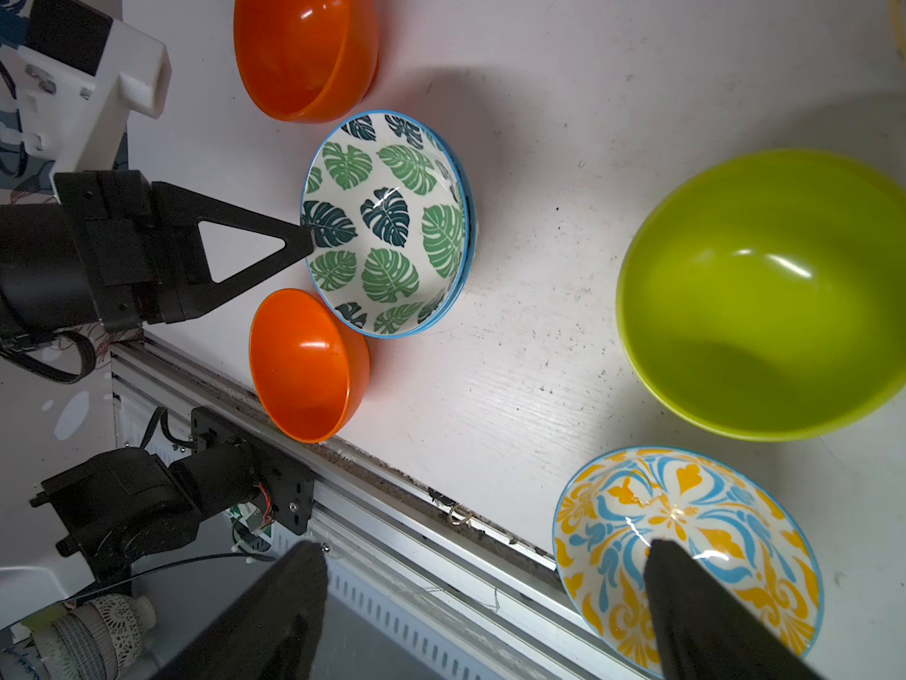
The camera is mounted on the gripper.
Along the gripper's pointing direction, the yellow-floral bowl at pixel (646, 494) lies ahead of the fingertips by 0.11 meters.
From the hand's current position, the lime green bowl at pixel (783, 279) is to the right.
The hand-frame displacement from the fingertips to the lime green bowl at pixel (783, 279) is 0.15 meters right, 0.03 meters up and 0.12 meters forward.
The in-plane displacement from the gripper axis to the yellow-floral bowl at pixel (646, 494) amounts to 0.10 meters right and 0.10 meters down.
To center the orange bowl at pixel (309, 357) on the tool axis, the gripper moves 0.15 meters left and 0.07 meters down.
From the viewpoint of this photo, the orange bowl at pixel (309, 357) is 0.33 meters away.
